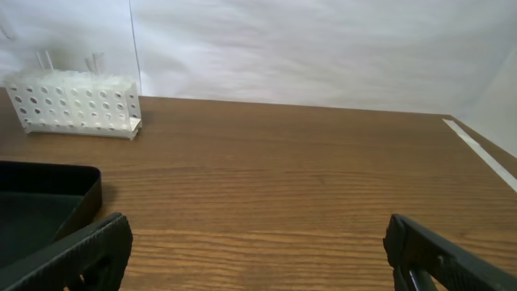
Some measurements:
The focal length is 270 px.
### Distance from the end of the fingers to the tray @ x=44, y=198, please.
35 cm

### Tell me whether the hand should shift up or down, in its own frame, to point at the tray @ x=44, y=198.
down

